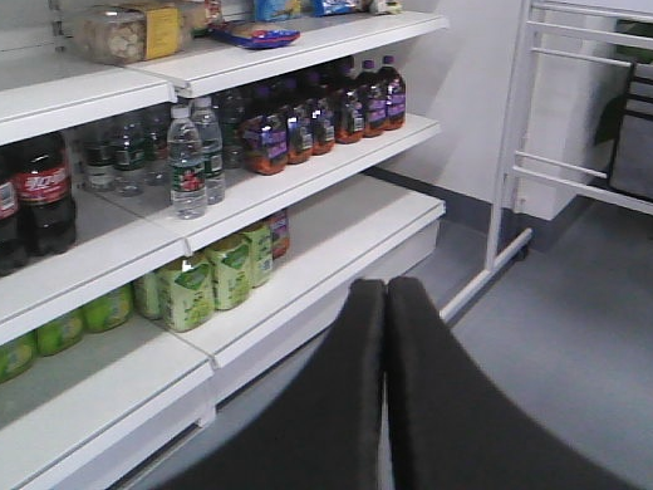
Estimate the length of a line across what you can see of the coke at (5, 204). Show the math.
Physical size ≈ 18.3 cm
Endpoints: (5, 162), (5, 274)
Size in the image = 274 - 162 = 112 px
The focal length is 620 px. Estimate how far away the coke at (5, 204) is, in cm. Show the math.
Depth = focal length × physical size / size in the image = 620 × 18.3 / 112 = 101.3 cm
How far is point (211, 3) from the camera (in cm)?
137.5
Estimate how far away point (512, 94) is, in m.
1.492
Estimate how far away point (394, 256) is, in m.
1.753
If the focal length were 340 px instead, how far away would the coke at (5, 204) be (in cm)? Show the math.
Depth = focal length × physical size / size in the image = 340 × 18.3 / 112 = 55.6 cm
